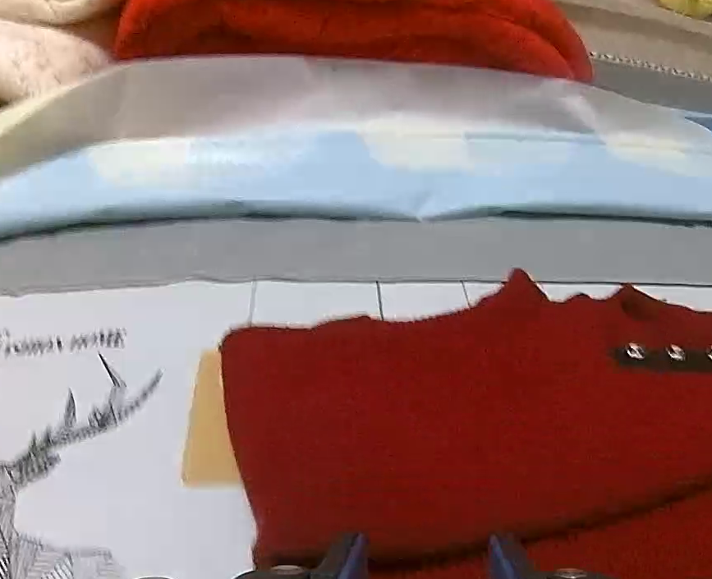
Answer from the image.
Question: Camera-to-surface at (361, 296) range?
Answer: about 47.6 cm

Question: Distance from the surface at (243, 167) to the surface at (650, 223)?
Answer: about 42.5 cm

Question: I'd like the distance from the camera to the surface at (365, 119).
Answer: about 70.0 cm

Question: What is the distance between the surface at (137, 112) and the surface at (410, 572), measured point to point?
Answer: about 55.7 cm

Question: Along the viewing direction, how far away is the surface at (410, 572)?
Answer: about 27.4 cm

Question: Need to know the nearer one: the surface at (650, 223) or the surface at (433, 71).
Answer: the surface at (650, 223)

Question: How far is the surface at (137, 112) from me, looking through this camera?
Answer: about 63.1 cm

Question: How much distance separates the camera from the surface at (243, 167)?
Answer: about 61.4 cm

